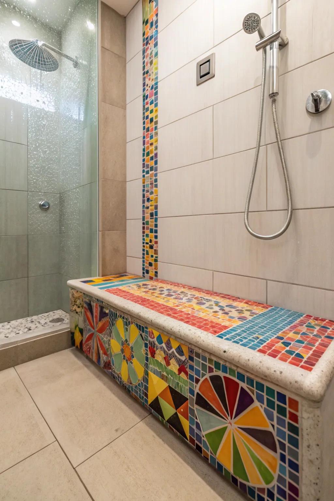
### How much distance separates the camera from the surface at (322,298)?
Approximately 90 cm.

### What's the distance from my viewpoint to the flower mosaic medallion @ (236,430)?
71 cm from the camera.

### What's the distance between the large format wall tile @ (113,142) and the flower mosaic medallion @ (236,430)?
Straight line: 146 cm.

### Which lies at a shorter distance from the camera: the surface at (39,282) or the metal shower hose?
The metal shower hose is in front.

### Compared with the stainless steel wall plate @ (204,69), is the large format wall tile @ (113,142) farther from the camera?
Yep

